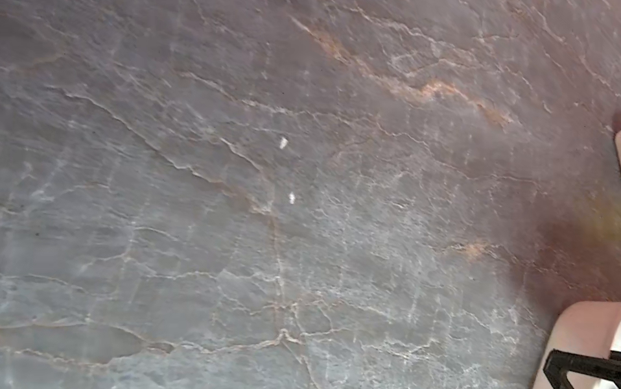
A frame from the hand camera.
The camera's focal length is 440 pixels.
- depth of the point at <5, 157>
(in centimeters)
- 22.1 centimeters
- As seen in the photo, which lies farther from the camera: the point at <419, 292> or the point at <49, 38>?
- the point at <419, 292>
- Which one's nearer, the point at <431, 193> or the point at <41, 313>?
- the point at <41, 313>
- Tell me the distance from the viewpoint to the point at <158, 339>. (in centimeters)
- 23.2 centimeters
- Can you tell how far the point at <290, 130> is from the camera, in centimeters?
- 26.6 centimeters
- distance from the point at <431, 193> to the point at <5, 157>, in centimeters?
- 22.0 centimeters
